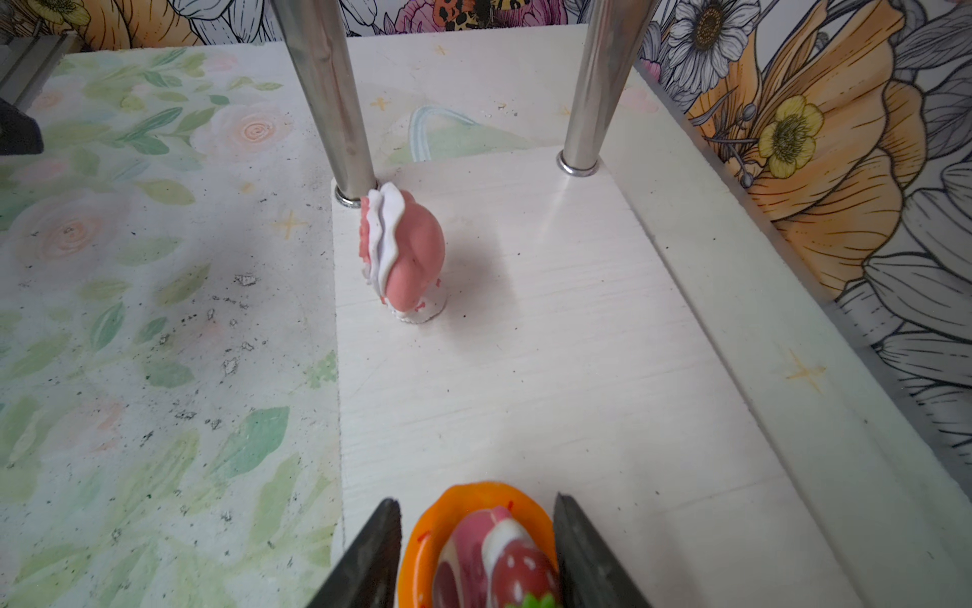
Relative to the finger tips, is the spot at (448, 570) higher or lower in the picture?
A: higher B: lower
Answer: B
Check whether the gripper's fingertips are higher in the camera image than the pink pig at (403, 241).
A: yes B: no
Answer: B
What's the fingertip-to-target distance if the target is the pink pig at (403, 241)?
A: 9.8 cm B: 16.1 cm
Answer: A
